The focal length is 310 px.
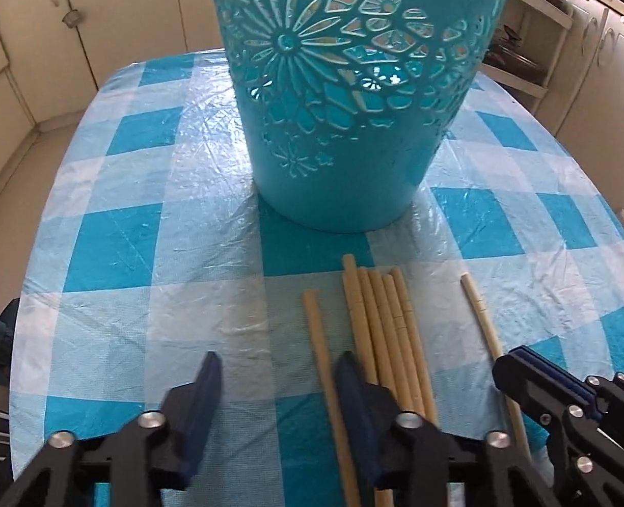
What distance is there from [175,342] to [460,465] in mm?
118

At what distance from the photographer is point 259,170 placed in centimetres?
15.3

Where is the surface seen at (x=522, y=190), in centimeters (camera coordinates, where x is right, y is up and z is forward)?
(16.9, 5.3, 20.6)

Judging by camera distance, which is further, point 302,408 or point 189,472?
point 302,408

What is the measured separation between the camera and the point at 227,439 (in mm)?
102

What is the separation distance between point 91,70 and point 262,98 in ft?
3.710

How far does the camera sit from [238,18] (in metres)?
0.082

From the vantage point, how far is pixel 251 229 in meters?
0.161

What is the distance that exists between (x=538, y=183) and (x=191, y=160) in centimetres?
27.4

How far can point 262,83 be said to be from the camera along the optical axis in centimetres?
10.2

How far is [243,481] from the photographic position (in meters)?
0.093

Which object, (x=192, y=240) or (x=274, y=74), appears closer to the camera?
(x=274, y=74)

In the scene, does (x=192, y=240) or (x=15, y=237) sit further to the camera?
(x=15, y=237)

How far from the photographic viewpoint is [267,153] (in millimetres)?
136

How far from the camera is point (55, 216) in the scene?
6.04 inches

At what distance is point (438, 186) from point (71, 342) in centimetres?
23.1

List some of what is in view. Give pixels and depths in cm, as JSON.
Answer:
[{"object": "turquoise cut-out basket", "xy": [355, 82], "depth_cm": 8.8}]

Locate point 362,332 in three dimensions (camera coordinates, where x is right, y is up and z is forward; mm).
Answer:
(22, -33, 131)
